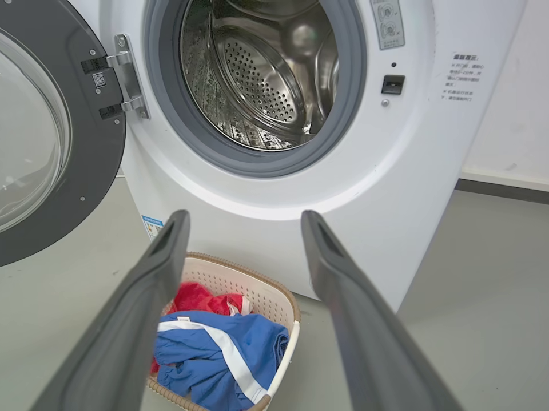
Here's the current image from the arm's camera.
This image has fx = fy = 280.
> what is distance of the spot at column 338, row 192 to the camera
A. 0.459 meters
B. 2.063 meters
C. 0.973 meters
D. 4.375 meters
A. 0.459 meters
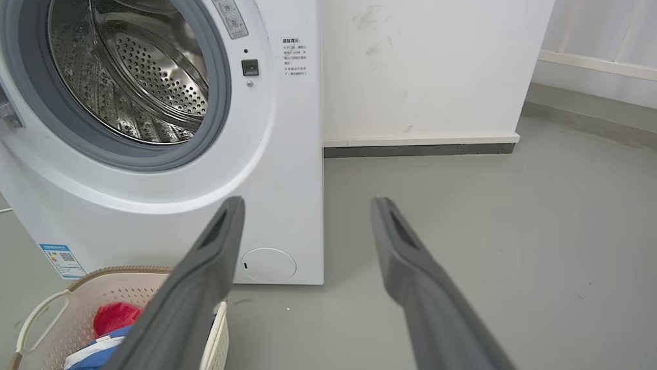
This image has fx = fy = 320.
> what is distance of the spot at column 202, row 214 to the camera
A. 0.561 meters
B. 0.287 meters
A. 0.561 meters
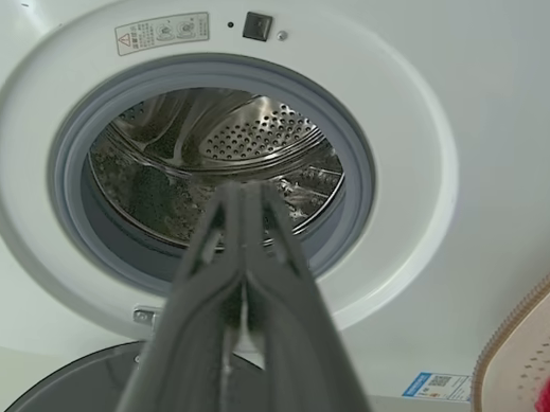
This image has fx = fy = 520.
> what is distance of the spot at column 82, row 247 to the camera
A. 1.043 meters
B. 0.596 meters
B. 0.596 meters
